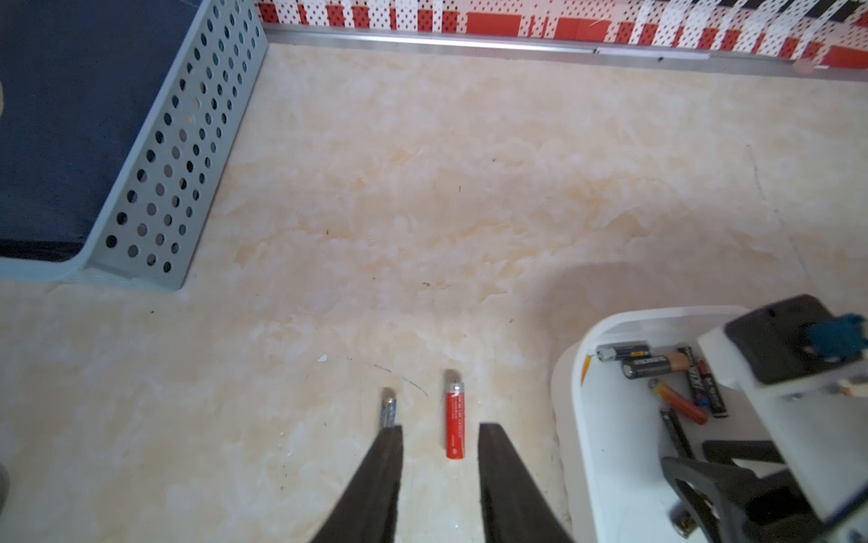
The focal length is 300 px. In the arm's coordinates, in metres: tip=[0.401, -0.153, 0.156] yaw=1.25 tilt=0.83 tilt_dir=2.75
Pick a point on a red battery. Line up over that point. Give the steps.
Red battery: at (455, 421)
Going straight down, the gripper lands at: (422, 410)
Offset right in the image ≈ 0.023 m
Offset up in the image ≈ -0.006 m
Image right, in the arm's axes = (cos(yaw), sin(yaw)) = (cos(1.25), sin(1.25)) = (0.315, 0.949)
Image up, in the arm's axes = (-sin(yaw), cos(yaw)) = (-0.949, 0.315)
Move = offset right · image right + offset up · image up = 0.023 · (0.315, 0.949) + (-0.006) · (-0.949, 0.315) = (0.013, 0.020) m
Target = tip + move = (0.401, -0.153) + (0.013, 0.020) = (0.414, -0.133) m
Length of the move = √(0.013² + 0.020²) = 0.024 m
Lined up before moving (within 0.02 m)? 0.024 ≥ 0.02, so no
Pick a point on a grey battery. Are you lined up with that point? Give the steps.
Grey battery: at (387, 413)
Going straight down, the gripper lands at: (422, 410)
Offset right in the image ≈ -0.026 m
Offset up in the image ≈ 0.000 m
Image right, in the arm's axes = (cos(yaw), sin(yaw)) = (cos(1.25), sin(1.25)) = (0.315, 0.949)
Image up, in the arm's axes = (-sin(yaw), cos(yaw)) = (-0.949, 0.315)
Move = offset right · image right + offset up · image up = -0.026 · (0.315, 0.949) + 0.000 · (-0.949, 0.315) = (-0.008, -0.025) m
Target = tip + move = (0.401, -0.153) + (-0.008, -0.025) = (0.393, -0.178) m
Length of the move = √((-0.008)² + (-0.025)²) = 0.026 m
Lined up (within 0.02 m)? 0.026 ≥ 0.02, so no
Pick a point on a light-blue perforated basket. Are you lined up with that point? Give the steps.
Light-blue perforated basket: at (173, 155)
Going straight down, the gripper lands at: (422, 410)
Offset right in the image ≈ -0.187 m
Offset up in the image ≈ 0.167 m
Image right, in the arm's axes = (cos(yaw), sin(yaw)) = (cos(1.25), sin(1.25)) = (0.315, 0.949)
Image up, in the arm's axes = (-sin(yaw), cos(yaw)) = (-0.949, 0.315)
Move = offset right · image right + offset up · image up = -0.187 · (0.315, 0.949) + 0.167 · (-0.949, 0.315) = (-0.217, -0.125) m
Target = tip + move = (0.401, -0.153) + (-0.217, -0.125) = (0.184, -0.278) m
Length of the move = √((-0.217)² + (-0.125)²) = 0.250 m
Lined up (within 0.02 m)? 0.250 ≥ 0.02, so no
